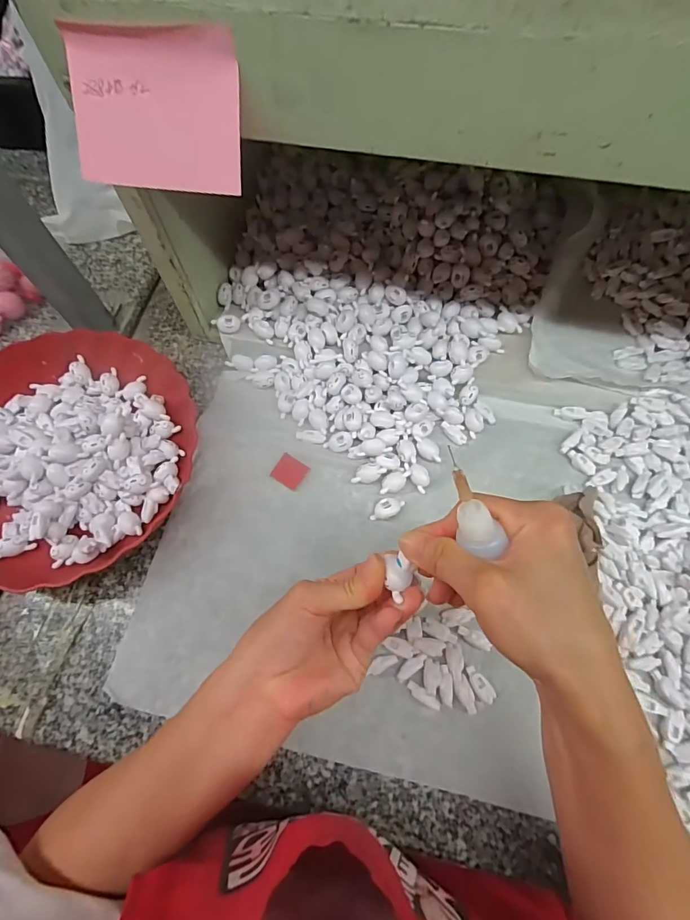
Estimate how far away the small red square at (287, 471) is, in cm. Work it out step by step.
Edges: (276, 463), (303, 481)
Real size ≈ 3.1 cm
Apparent size = sqrt((303 - 276)^2 + (481 - 463)^2) = 32 px
Focal length ≈ 430 px
Depth = focal length * real size / apparent size = 430 * 3.1 / 32 = 41.7 cm
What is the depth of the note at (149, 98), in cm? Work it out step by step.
Edges: (73, 109), (239, 109)
Real size ≈ 9.5 cm
Apparent size = 239 - 73 = 166 px
Depth = focal length * real size / apparent size = 430 * 9.5 / 166 = 24.6 cm
